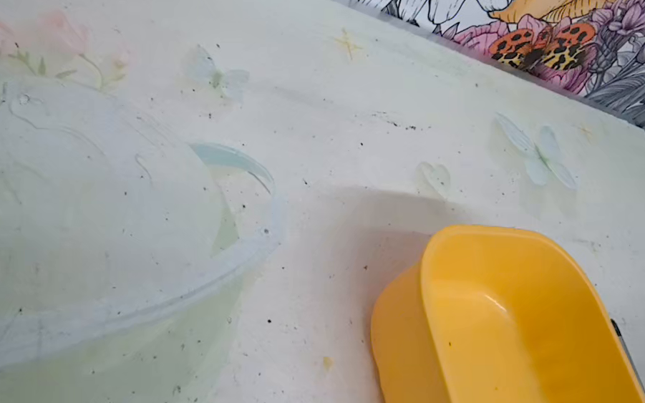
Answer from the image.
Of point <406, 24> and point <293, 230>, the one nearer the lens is point <293, 230>.
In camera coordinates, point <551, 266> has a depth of 0.332 metres.
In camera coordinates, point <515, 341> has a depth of 0.355 metres.
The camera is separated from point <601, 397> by 0.313 metres.
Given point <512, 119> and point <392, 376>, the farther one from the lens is point <512, 119>.
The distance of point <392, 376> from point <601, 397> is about 0.155 metres.
